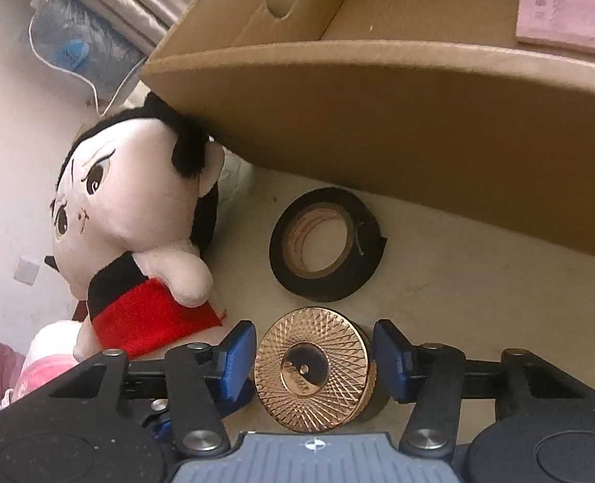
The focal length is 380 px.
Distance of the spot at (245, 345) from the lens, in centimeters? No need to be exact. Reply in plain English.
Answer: 12 cm from the camera.
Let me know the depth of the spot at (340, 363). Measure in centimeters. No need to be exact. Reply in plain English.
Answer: About 15 cm.
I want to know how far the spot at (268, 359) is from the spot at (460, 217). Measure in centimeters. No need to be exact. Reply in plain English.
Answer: Roughly 12 cm in a straight line.
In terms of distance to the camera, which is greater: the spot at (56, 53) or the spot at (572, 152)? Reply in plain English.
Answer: The spot at (56, 53), I'd say.
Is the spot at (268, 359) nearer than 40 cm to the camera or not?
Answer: yes
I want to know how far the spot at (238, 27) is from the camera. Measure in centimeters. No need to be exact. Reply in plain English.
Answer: 23 cm or so.
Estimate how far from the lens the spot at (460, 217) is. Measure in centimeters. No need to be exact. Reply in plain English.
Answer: Maybe 18 cm.
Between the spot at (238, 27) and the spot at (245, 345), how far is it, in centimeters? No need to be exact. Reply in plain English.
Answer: Roughly 21 cm in a straight line.
